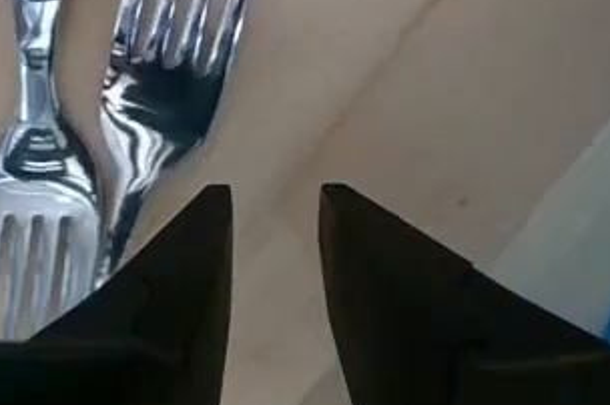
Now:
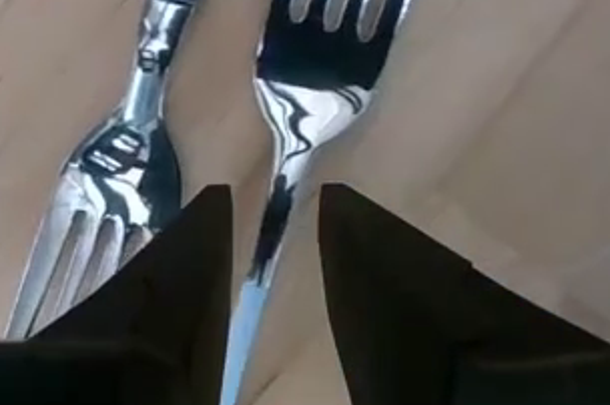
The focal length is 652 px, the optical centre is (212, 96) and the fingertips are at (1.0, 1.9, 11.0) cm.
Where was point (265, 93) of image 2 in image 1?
[110, 125]
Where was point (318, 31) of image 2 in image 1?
[156, 69]
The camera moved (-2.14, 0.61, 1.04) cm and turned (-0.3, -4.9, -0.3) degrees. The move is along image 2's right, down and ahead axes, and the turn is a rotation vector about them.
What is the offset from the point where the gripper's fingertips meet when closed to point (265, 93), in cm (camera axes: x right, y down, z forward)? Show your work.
Match in image 1: (110, 125)
Lens distortion: small
Corrected for the turn = (110, 125) rotated by (0.3, 4.9, 0.3) degrees = (166, 121)
Disparity in x = 166 - 265 = -99 px
Pixels from centre = 166 - 212 = -46 px
Depth = (focal length × move right - pixels from centre × move ahead) / disparity = (652 × (-2.14) - (-46) × 1.04) / (-99) = (-1395.28 - (-47.84)) / (-99) = -1347.44 / (-99) = 13.6 cm
Right of the camera = (x - centre x) × depth / focal length = (265 - 212) × 13.6 / 652 = 1.1 cm
Down from the camera = (y - centre y) × depth / focal length = (93 - 96) × 13.6 / 652 = -0.1 cm
From the fingertips = (right, down, depth) - fingertips = (1.1, -0.1, 13.6) - (1.0, 1.9, 11.0) = (0.1, -2.0, 2.6) cm
If I closed now, would that point be between the fingertips? no
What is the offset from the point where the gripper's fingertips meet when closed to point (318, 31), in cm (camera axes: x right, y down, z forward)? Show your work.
Match in image 1: (156, 69)
Lens distortion: small
Corrected for the turn = (156, 69) rotated by (0.3, 4.9, 0.3) degrees = (212, 66)
Disparity in x = 212 - 318 = -106 px
Pixels from centre = 212 - 212 = 0 px
Depth = (focal length × move right - pixels from centre × move ahead) / disparity = (652 × (-2.14) - 0 × 1.04) / (-106) = (-1395.28 - 0) / (-106) = -1395.28 / (-106) = 13.2 cm
Right of the camera = (x - centre x) × depth / focal length = (318 - 212) × 13.2 / 652 = 2.1 cm
Down from the camera = (y - centre y) × depth / focal length = (31 - 96) × 13.2 / 652 = -1.3 cm
From the fingertips = (right, down, depth) - fingertips = (2.1, -1.3, 13.2) - (1.0, 1.9, 11.0) = (1.1, -3.2, 2.2) cm
If I closed now, would that point be between the fingertips? no
